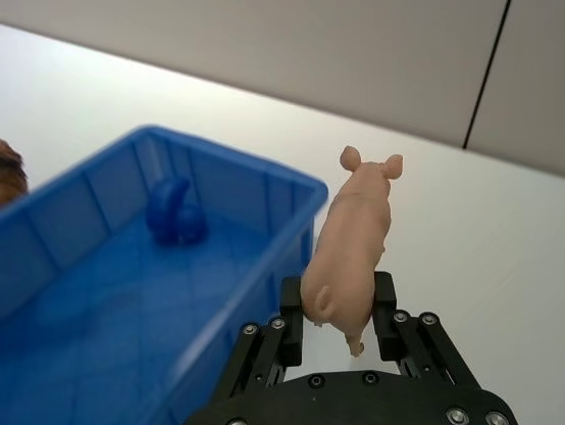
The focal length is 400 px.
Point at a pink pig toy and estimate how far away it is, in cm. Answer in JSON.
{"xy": [339, 278], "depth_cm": 15.8}
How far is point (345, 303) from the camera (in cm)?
15.5
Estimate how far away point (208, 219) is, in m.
0.35
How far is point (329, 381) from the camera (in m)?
0.11
